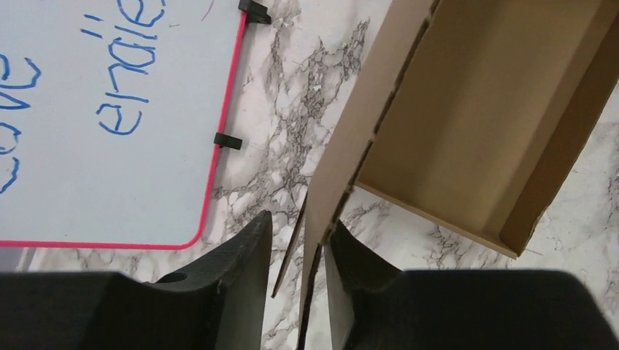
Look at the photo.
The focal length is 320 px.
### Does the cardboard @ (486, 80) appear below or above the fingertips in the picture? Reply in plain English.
In the picture, the cardboard @ (486, 80) is above the fingertips.

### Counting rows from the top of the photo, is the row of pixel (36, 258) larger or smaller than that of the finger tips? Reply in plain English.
The row number is larger for pixel (36, 258).

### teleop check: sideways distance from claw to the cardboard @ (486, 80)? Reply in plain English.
I'd say 18.1 cm right.

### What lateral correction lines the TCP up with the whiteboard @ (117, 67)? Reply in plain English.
17.7 cm left, more or less.

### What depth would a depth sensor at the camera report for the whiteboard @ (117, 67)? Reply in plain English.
29.8 cm or so.

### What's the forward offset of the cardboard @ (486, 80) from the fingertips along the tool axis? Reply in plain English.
I'd say 19.2 cm.

